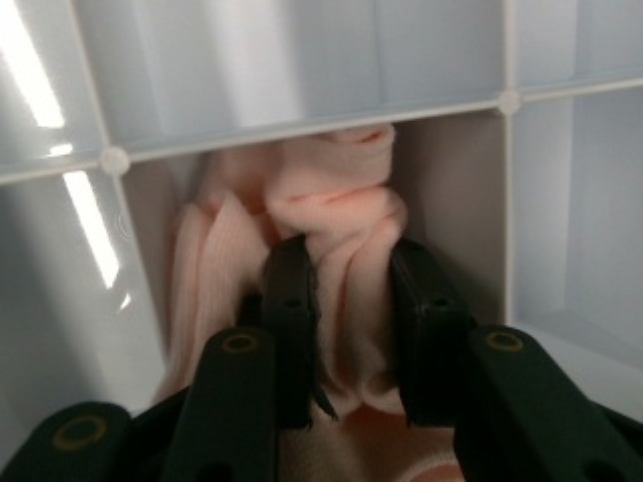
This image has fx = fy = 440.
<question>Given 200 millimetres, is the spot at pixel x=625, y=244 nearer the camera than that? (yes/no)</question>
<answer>Yes.</answer>
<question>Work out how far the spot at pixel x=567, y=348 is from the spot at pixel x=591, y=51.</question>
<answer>9.0 centimetres.</answer>
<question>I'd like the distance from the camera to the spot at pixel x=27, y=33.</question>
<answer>9.4 centimetres.</answer>
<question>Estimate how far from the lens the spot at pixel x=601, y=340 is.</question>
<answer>13.6 centimetres.</answer>
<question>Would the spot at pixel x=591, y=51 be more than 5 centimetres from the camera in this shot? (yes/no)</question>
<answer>Yes.</answer>
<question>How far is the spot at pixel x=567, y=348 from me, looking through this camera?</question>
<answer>14.3 centimetres.</answer>
